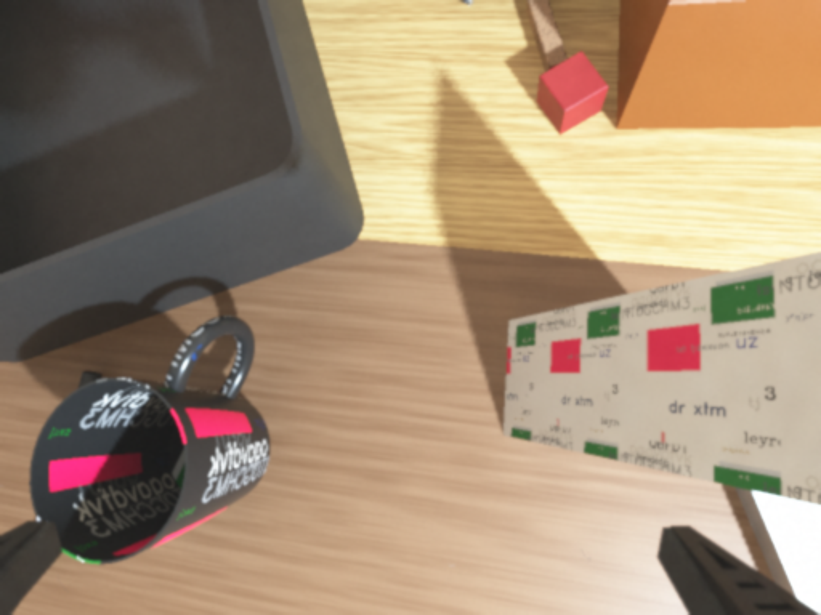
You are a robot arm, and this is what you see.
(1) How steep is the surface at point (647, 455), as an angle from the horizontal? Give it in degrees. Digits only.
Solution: 62
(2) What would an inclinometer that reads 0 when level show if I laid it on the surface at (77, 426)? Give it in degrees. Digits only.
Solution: 88
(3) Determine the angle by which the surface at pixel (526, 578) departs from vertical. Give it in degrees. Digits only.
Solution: 90
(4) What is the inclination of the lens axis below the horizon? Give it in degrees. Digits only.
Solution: 75
